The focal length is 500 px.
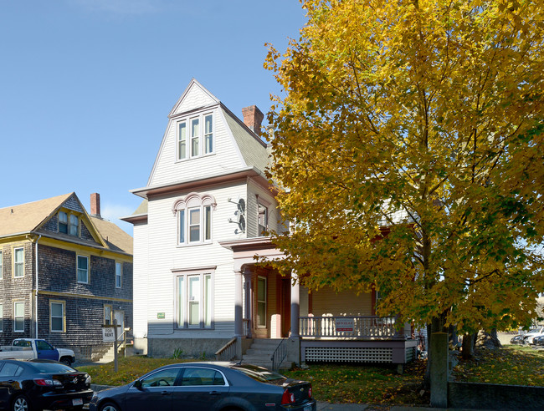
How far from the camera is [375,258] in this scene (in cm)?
1126

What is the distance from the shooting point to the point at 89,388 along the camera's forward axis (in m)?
13.1

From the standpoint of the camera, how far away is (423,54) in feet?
33.4

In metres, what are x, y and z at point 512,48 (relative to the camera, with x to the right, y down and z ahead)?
(6.03, -3.95, 12.65)

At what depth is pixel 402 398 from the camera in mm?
12883

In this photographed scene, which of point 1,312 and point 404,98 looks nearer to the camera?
point 404,98

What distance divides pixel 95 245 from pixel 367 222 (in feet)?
89.5

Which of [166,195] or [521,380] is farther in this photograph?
[166,195]

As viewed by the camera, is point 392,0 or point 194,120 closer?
point 392,0

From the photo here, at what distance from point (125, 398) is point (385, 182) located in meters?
6.84

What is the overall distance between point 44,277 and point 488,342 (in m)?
25.0

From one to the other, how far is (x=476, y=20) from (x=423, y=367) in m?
13.1

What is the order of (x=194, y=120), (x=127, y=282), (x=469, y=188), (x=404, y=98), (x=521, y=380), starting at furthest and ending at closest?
(x=127, y=282), (x=194, y=120), (x=521, y=380), (x=404, y=98), (x=469, y=188)

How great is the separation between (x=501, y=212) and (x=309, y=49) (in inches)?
281

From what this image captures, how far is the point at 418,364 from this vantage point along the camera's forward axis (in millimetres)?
19609

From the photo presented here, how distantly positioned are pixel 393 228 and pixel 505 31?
14.5ft

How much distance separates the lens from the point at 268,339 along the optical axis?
2097cm

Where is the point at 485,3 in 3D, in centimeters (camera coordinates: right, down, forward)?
(555, -524, 1310)

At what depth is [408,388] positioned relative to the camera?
14.0 metres

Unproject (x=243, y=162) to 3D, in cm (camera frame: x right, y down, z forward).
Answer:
(-130, -194, 2278)

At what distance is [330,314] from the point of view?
21.6 m

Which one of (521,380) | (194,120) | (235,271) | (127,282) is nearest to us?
(521,380)

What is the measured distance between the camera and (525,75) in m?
8.55
